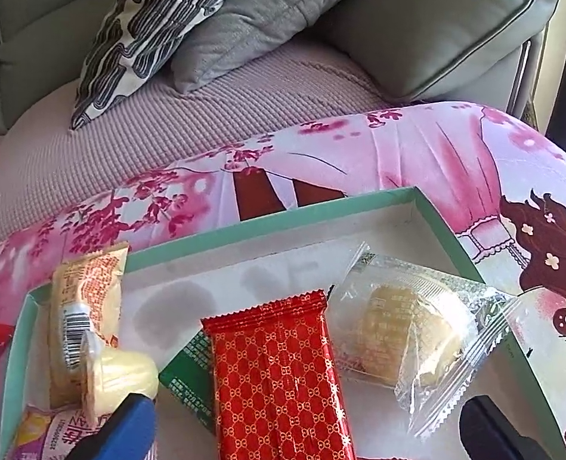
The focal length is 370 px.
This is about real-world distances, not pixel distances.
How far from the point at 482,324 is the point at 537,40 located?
1.543ft

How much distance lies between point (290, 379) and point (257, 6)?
1.460 feet

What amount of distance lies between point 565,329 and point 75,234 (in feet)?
1.280

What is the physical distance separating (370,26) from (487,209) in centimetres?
31.0

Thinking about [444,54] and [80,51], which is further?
[80,51]

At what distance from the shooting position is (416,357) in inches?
5.50

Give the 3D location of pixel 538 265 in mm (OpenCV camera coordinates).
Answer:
(173, 18, 205)

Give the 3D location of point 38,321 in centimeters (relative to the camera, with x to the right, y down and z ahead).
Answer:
(-18.5, 6.0, 22.5)

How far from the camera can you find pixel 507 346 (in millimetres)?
155

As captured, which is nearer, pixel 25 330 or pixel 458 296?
pixel 458 296

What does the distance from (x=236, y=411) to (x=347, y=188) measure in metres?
0.194

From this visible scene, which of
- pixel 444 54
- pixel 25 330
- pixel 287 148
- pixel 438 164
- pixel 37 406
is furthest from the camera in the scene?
pixel 444 54

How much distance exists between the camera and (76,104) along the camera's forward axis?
1.493 ft

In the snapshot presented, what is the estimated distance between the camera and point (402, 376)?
138mm

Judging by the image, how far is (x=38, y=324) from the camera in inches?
8.80

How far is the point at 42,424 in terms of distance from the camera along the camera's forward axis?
0.144 metres

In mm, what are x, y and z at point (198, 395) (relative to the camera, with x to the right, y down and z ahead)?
(-41, 77, 158)

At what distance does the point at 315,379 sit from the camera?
0.472ft

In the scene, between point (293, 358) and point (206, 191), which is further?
point (206, 191)

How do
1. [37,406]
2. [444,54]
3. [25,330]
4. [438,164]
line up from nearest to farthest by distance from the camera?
1. [37,406]
2. [25,330]
3. [438,164]
4. [444,54]

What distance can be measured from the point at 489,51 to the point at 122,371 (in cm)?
48.2

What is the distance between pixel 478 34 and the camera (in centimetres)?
34.8

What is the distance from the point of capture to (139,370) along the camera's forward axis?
0.156 meters
